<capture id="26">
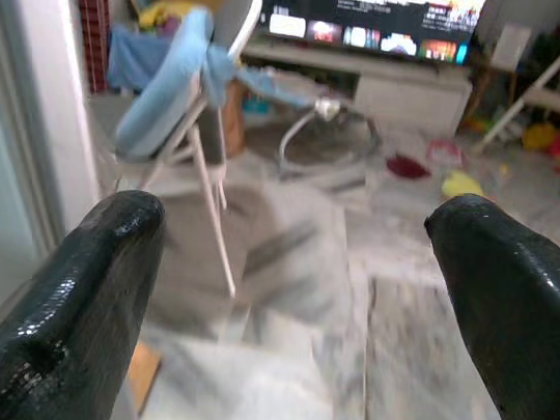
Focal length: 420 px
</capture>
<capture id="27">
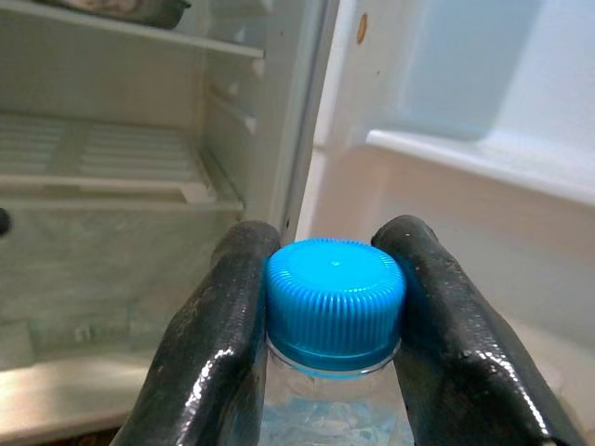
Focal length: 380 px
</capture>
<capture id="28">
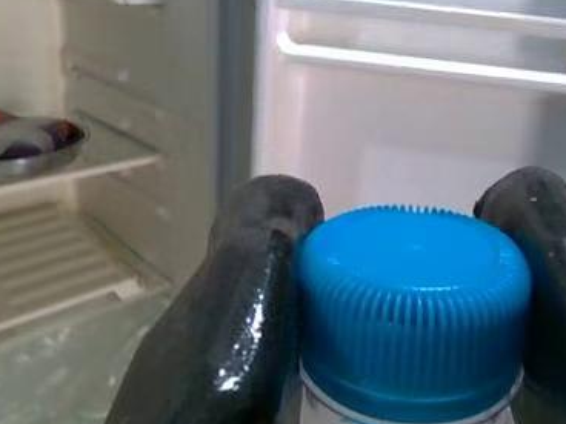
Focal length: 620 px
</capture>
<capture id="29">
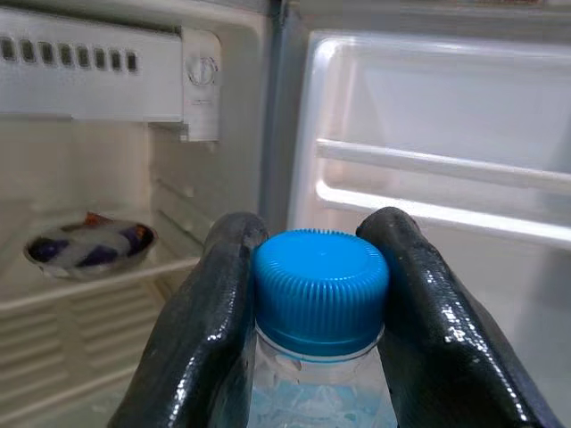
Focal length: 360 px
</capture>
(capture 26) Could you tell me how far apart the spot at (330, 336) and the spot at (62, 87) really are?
98.4 cm
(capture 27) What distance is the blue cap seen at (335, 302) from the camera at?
6.6 cm
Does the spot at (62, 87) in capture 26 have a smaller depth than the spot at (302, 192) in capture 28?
No
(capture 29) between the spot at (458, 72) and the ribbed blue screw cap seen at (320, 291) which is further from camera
The spot at (458, 72)
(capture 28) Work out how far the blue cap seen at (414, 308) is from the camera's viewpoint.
6.6 cm
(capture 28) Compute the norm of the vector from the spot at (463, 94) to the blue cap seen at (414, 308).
55.3 cm
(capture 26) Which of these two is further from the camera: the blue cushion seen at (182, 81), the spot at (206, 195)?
The spot at (206, 195)
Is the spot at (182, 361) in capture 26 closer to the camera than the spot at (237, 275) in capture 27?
No
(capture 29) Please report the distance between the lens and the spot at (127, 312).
63.7 cm
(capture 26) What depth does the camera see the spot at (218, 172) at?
94.8 cm
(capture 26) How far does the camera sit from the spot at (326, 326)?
111.1 cm
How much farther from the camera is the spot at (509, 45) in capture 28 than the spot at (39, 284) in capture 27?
9.6 cm
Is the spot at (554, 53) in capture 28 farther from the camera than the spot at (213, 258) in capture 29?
Yes
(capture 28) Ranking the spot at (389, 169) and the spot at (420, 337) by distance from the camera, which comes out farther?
The spot at (389, 169)
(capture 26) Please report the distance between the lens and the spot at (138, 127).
79.7 cm
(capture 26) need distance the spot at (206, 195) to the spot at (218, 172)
5.8 cm
